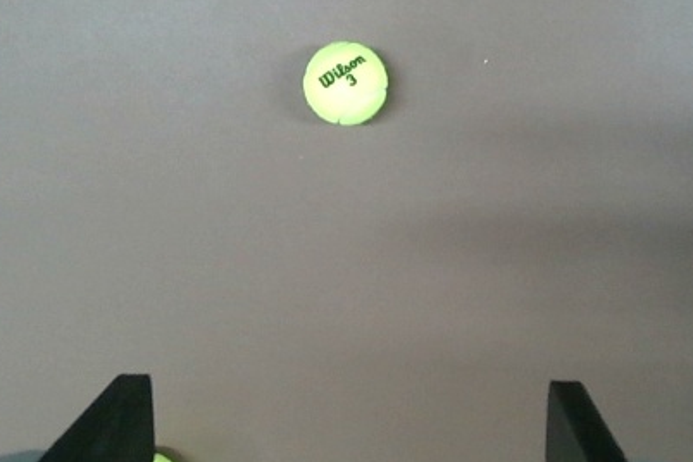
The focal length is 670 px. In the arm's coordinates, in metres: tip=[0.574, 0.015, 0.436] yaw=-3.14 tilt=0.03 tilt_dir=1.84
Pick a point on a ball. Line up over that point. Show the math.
Ball: pixel (347, 83)
Where the gripper would land: (378, 179)
Gap right in the image ≈ -0.022 m
Gap up in the image ≈ 0.085 m
Image right, in the arm's axes = (cos(yaw), sin(yaw)) = (cos(-3.14), sin(-3.14)) = (-1.000, -0.002)
Image up, in the arm's axes = (-sin(yaw), cos(yaw)) = (0.002, -1.000)
Move = gap right * image right + gap up * image up = -0.022 * (-1.000, -0.002) + 0.085 * (0.002, -1.000) = (0.022, -0.085) m
New position = tip + move = (0.574, 0.015) + (0.022, -0.085) = (0.596, -0.070) m
Distance to move = sqrt(0.022^2 + (-0.085)^2) = 0.088 m
Lined up already (within 0.02 m)? 0.088 >= 0.02, so no
